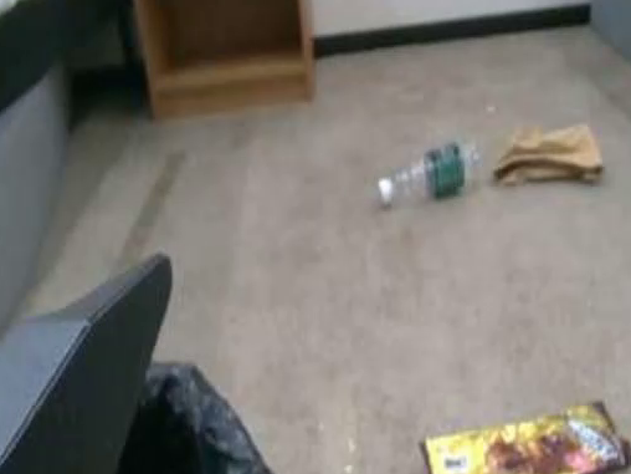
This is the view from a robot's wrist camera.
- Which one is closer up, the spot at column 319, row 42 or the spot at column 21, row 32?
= spot at column 21, row 32
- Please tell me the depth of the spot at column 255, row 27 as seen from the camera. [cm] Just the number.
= 172.1
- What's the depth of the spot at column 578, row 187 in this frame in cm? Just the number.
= 102.6
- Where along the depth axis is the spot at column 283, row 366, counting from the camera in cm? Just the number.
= 77.1
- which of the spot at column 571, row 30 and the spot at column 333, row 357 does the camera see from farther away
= spot at column 571, row 30
